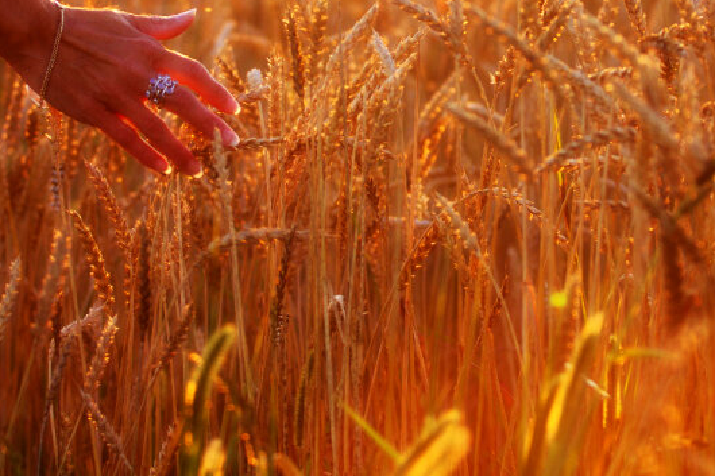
the silver bracelet overall length: 67 mm.
